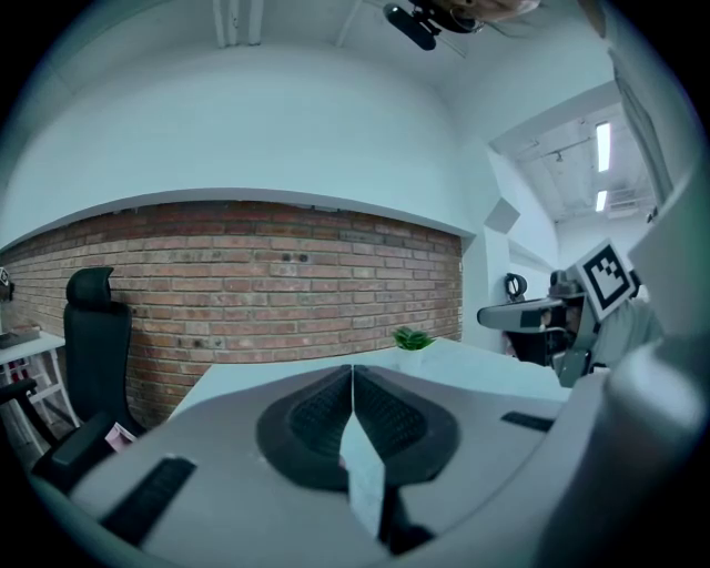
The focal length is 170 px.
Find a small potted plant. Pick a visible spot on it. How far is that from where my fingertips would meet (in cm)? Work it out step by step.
Where the fingertips would meet: pixel (365, 361), depth ≈ 11.0 cm
Small potted plant: pixel (411, 342), depth ≈ 55.0 cm
Ahead = object depth - fingertip depth = 55.0 - 11.0 = 44.0 cm
Right of the fingertips ≈ 19.1 cm
Down from the fingertips ≈ 14.9 cm
Distance = √(ahead² + right² + down²) = √(44.0² + 19.1² + 14.9²) = 50.2 cm
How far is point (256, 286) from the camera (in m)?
0.607
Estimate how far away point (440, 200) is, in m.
0.811
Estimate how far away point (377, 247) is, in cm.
81.2
